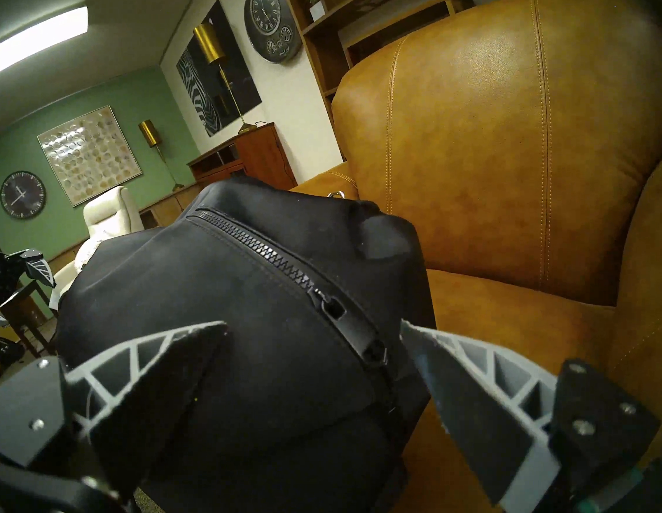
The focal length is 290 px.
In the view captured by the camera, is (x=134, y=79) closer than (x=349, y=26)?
No

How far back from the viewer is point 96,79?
2.960 metres

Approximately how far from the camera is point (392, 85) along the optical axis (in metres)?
0.552

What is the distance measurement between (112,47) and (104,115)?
1076mm

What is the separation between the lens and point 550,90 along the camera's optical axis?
13.42 inches

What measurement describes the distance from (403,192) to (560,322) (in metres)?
0.342

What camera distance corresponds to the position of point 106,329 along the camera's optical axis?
129 mm

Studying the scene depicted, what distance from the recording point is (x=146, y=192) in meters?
3.733

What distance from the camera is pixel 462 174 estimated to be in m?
0.459

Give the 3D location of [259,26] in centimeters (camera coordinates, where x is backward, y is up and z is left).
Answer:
(-191.8, 177.4, 52.7)

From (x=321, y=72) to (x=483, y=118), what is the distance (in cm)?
152.3

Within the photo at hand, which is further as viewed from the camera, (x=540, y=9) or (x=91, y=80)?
(x=91, y=80)

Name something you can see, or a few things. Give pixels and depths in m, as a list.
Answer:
- zipper [263, 250]: 0.149 m

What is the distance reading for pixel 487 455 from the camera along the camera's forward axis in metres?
0.065

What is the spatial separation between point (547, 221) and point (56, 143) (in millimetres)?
4822

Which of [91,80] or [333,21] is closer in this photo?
[333,21]

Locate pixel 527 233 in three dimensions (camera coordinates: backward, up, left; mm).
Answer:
(-403, 34, -290)

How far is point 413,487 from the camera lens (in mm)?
219
